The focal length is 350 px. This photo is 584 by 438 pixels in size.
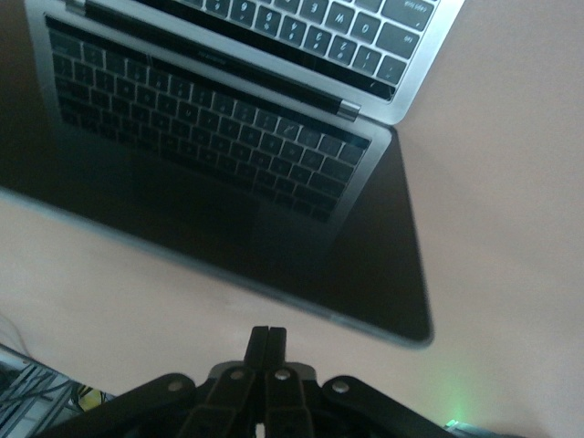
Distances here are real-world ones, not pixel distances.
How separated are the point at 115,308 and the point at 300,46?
0.390 meters

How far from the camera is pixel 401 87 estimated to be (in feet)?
0.845

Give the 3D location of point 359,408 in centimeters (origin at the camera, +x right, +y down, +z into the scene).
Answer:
(1.9, 5.3, 9.9)

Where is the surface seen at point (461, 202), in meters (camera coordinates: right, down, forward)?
(0.145, -0.016, 0.305)

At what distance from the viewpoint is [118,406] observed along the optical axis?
0.328ft

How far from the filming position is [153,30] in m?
0.265

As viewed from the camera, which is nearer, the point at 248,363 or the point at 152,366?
the point at 248,363

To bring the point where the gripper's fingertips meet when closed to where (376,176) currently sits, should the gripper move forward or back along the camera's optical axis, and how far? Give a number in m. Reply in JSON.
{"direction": "forward", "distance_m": 0.056}

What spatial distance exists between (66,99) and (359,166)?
0.552 ft

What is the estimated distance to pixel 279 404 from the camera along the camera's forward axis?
97 millimetres

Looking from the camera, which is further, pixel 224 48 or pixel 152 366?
pixel 152 366

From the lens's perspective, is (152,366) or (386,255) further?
(152,366)

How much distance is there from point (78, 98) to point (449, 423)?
544 mm

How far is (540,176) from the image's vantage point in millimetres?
283

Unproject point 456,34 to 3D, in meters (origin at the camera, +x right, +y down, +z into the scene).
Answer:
(0.112, -0.129, 0.241)

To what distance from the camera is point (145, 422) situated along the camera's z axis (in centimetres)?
9.5

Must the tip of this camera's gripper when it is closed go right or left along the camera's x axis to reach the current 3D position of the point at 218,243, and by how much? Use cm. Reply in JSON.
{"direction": "left", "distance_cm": 1.8}

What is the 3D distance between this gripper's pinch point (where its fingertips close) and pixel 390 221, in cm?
8.6

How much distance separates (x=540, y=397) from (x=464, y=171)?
319 millimetres

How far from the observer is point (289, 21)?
0.246m

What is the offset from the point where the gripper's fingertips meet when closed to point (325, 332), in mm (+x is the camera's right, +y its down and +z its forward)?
(47, 72, 250)

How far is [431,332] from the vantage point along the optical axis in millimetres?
127

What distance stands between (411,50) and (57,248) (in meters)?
0.426

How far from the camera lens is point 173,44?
267 millimetres

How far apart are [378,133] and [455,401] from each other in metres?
0.369

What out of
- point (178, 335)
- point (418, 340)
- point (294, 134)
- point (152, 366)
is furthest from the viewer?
point (152, 366)

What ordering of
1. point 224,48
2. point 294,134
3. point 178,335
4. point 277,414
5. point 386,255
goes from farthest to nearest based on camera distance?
point 178,335, point 224,48, point 294,134, point 386,255, point 277,414
